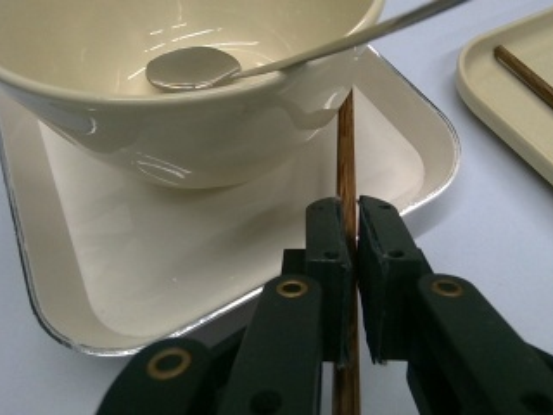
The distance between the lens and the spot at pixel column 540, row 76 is 17.2 cm.
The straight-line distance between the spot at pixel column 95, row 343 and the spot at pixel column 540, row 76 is 21.5 cm.
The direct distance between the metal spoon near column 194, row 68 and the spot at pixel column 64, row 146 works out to 6.2 cm.
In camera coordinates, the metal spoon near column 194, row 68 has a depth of 15.9 cm.
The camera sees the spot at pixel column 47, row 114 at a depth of 9.4 cm.
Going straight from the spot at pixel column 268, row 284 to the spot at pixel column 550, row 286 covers 10.8 cm.
